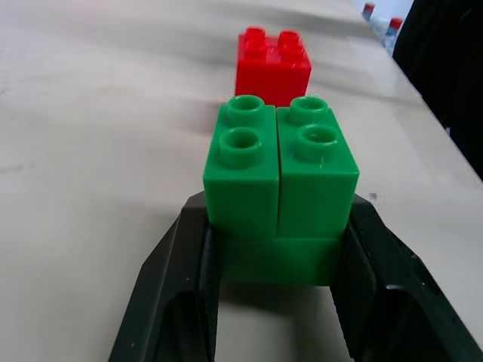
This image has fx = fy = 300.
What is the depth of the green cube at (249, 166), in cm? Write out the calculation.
Physical size ≈ 1.7 cm
Edge pixels: (205, 166), (278, 166)
Apparent size = 278 - 205 = 73 px
Distance = focal length · physical size / apparent size = 300 · 1.7 / 73 = 7.0 cm
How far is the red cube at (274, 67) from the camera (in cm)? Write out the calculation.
Physical size ≈ 3.0 cm
Edge pixels: (237, 64), (311, 71)
Apparent size = √((311 - 237)² + (71 - 64)²) = 74 px
Distance = focal length · physical size / apparent size = 300 · 3.0 / 74 = 12.2 cm
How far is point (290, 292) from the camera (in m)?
0.079
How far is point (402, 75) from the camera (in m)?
0.220
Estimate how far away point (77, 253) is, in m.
0.088
